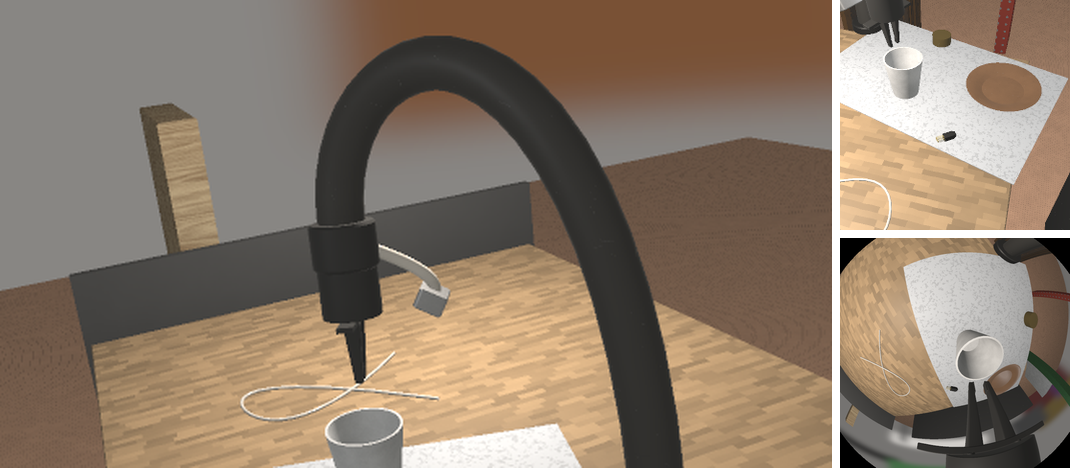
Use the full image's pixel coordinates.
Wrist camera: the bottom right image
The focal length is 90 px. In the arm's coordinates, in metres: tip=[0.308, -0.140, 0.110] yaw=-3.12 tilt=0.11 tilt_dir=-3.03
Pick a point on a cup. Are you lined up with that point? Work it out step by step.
Cup: at (977, 355)
Where the gripper would land: (960, 342)
Error right in the image: about 0.038 m
Error up in the image: about -0.025 m
Image right, in the arm's axes = (cos(yaw), sin(yaw)) = (cos(-3.12), sin(-3.12)) = (-1.000, -0.022)
Image up, in the arm's axes = (-sin(yaw), cos(yaw)) = (0.022, -1.000)
Move = error right * image right + error up * image up = 0.038 * (-1.000, -0.022) + (-0.025) * (0.022, -1.000) = (-0.039, 0.024) m
Goal = tip + move = (0.308, -0.140) + (-0.039, 0.024) = (0.269, -0.116) m
Distance to move = sqrt((-0.039)^2 + 0.024^2) = 0.046 m
Lined up (within 0.02 m)? 0.046 >= 0.02, so no
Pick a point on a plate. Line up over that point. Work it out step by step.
Plate: at (1004, 378)
Where the gripper would land: (960, 342)
Error right in the image: about 0.191 m
Error up in the image: about -0.165 m
Image right, in the arm's axes = (cos(yaw), sin(yaw)) = (cos(-3.12), sin(-3.12)) = (-1.000, -0.022)
Image up, in the arm's axes = (-sin(yaw), cos(yaw)) = (0.022, -1.000)
Move = error right * image right + error up * image up = 0.191 * (-1.000, -0.022) + (-0.165) * (0.022, -1.000) = (-0.195, 0.161) m
Goal = tip + move = (0.308, -0.140) + (-0.195, 0.161) = (0.113, 0.021) m
Distance to move = sqrt((-0.195)^2 + 0.161^2) = 0.253 m
Lined up to begin with (within 0.02 m)? 0.253 >= 0.02, so no
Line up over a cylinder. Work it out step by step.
Cylinder: at (1030, 320)
Where the gripper would land: (960, 342)
Error right in the image: about 0.214 m
Error up in the image: about 0.079 m
Image right, in the arm's axes = (cos(yaw), sin(yaw)) = (cos(-3.12), sin(-3.12)) = (-1.000, -0.022)
Image up, in the arm's axes = (-sin(yaw), cos(yaw)) = (0.022, -1.000)
Move = error right * image right + error up * image up = 0.214 * (-1.000, -0.022) + 0.079 * (0.022, -1.000) = (-0.212, -0.084) m
Goal = tip + move = (0.308, -0.140) + (-0.212, -0.084) = (0.096, -0.224) m
Distance to move = sqrt((-0.212)^2 + (-0.084)^2) = 0.228 m
Lined up to begin with (within 0.02 m)? 0.228 >= 0.02, so no
